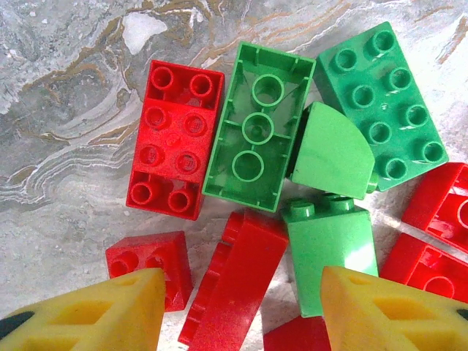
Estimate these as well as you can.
If a tool sweeps the green brick at <330, 230> leftward in the camera image, does the green brick at <330, 230> get closer to the red lego at <238, 277>? Answer: Yes
Someone named the side of the green brick at <330, 230> that the red lego at <238, 277> is on and got it right. Which side did they name, right or left? Answer: Left
Suppose a haze effect is added that grows stronger toward the top of the picture; which of the green brick at <330, 230> or the green lego at <270, 80> looks hazier? Answer: The green lego
